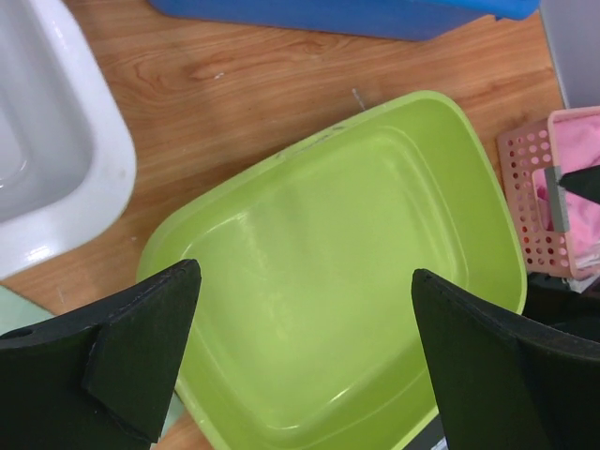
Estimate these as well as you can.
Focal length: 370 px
What's the z-distance of the surface at (367, 52) from the camera (cm)? Reply in plain English.
41.7 centimeters, roughly.
Estimate the camera's range to the surface at (186, 175). [cm] Reply in plain English.
33.0 centimeters or so.
Which is nearer to us in this shot, the surface at (279, 42) or the surface at (143, 137)? Reply in plain English.
That's the surface at (143, 137).
camera to the surface at (80, 75) distance pls
[cm] Reply in plain English.
Roughly 17.0 centimeters.
how much farther is the surface at (93, 95) compared to the surface at (44, 382)
[cm] Reply in plain English.
That's about 11.0 centimeters.
How far is it from the surface at (143, 137) over to the surface at (93, 95) (cm)? Reply in plain English.
Approximately 14.9 centimeters.
